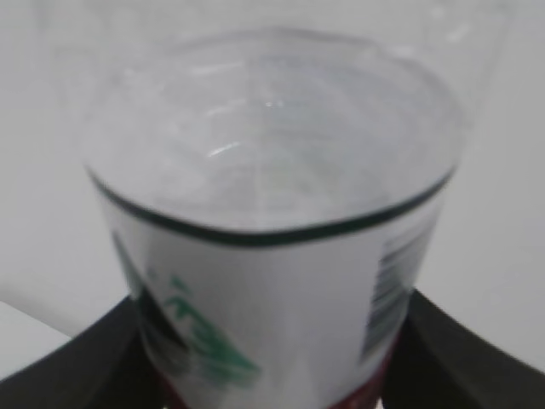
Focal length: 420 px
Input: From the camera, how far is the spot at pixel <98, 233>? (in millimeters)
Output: 438
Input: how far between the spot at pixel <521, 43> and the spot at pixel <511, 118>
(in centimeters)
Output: 5.8
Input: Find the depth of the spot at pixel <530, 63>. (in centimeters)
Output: 33.0
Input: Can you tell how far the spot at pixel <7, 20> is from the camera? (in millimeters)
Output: 418
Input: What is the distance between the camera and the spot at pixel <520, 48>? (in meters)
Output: 0.330
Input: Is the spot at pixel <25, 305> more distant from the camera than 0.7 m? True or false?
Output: False
